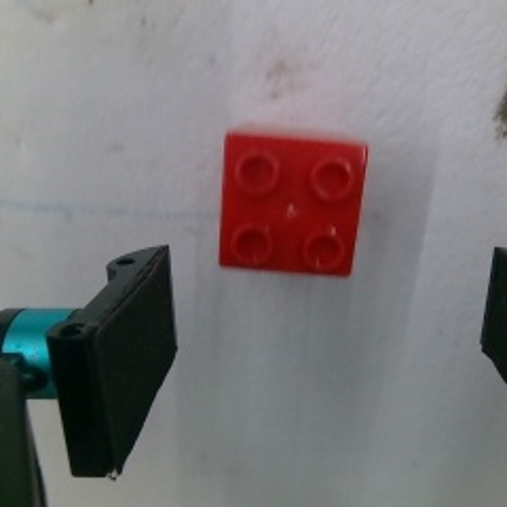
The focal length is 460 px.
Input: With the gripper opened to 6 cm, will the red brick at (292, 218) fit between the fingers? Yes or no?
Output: Yes.
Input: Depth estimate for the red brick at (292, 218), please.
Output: Approx. 10.8 cm.
